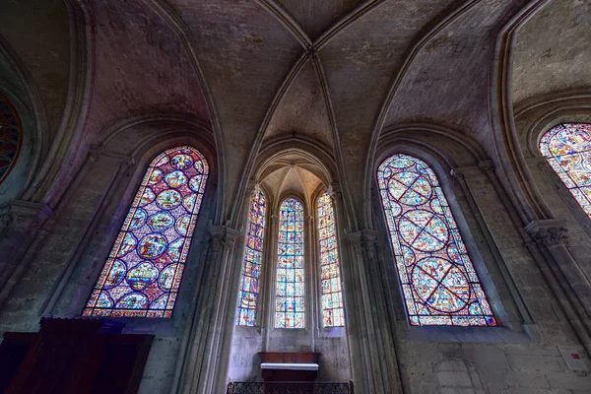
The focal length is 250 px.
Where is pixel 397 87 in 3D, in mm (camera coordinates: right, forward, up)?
(2949, 7367, 3176)

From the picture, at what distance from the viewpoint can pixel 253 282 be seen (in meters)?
8.31

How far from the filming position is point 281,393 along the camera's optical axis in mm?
5438

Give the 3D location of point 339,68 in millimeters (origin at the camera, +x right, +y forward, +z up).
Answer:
(1241, 7211, 3639)

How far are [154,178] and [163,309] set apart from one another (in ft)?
13.0

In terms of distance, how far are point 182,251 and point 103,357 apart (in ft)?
8.13

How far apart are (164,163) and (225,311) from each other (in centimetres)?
525

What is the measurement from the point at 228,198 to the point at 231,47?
396 centimetres

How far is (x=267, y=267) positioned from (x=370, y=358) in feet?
15.3

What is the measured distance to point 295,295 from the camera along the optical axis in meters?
8.45

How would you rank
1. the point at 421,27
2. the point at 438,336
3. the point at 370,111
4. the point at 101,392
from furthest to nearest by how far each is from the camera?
the point at 370,111
the point at 421,27
the point at 438,336
the point at 101,392

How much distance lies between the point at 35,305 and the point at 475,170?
11.1 meters

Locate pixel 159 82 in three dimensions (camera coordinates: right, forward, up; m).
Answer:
(-4.13, 7.71, 3.47)

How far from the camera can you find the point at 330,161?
8.79 meters

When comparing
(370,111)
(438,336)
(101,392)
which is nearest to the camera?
(101,392)

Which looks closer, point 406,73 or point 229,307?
point 229,307

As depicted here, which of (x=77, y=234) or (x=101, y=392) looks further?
(x=77, y=234)

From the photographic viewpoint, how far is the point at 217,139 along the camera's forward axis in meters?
7.32

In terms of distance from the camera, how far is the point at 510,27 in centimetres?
630

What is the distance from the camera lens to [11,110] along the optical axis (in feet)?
23.5

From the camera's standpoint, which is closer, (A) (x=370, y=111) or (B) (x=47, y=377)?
(B) (x=47, y=377)

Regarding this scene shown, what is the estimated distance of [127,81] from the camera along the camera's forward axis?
7.50 meters

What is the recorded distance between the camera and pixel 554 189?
683cm
